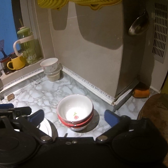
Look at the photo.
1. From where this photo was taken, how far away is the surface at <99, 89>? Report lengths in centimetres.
41.5 centimetres
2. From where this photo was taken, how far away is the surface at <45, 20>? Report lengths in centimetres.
46.9 centimetres
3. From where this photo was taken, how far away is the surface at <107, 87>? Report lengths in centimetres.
36.7 centimetres
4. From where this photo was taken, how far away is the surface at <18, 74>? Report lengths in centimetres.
51.2 centimetres
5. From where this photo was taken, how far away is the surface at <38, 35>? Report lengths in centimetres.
51.2 centimetres
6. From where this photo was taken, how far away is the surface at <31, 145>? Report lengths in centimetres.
4.3 centimetres
